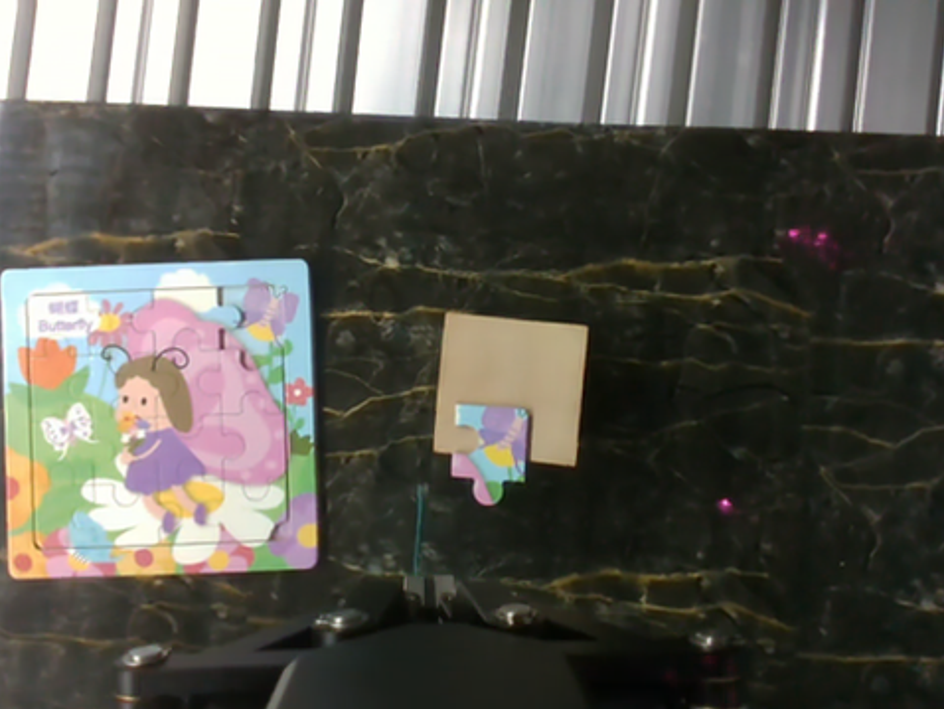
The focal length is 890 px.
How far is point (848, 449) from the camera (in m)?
0.411
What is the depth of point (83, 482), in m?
0.423
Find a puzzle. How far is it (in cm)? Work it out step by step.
Position in the image: (160, 471)
Opposite edges: (155, 264), (165, 572)
Apparent span = sqrt((165 - 155)^2 + (572 - 264)^2) = 308 px
True span ≈ 14.5 cm
Distance = focal length * true span / apparent span = 890 * 14.5 / 308 = 41.9 cm
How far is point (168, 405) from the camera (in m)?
0.420
